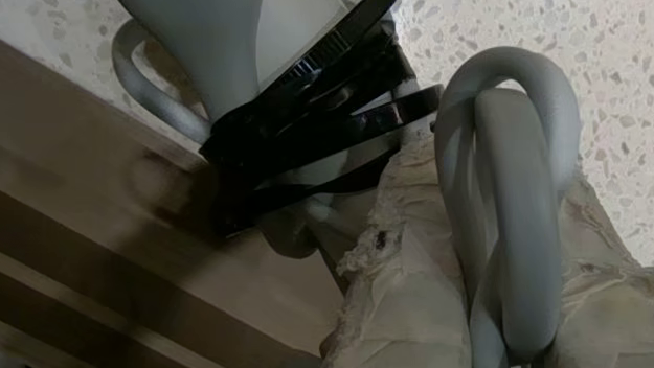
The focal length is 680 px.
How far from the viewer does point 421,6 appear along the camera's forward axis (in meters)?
0.204

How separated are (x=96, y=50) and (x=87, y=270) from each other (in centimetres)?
60.3

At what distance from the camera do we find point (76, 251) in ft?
2.522

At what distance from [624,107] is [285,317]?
636mm

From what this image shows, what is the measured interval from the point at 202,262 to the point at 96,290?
111mm

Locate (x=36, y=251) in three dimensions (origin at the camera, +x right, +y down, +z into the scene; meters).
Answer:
(-0.295, 0.070, 0.739)

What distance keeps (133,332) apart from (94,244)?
0.115 m

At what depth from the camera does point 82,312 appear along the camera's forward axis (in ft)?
2.344

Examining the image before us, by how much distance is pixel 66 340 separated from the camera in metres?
0.663

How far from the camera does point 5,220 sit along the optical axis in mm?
749

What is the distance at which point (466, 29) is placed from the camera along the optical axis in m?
0.206

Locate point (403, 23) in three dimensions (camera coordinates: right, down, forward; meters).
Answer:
(0.024, -0.049, 0.206)

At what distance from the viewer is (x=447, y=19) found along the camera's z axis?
205 mm

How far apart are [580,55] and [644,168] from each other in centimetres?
4.6

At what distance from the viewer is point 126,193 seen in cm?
76.2

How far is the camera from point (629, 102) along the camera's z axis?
0.212 metres

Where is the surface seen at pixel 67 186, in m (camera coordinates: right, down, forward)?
(-0.270, 0.003, 0.757)
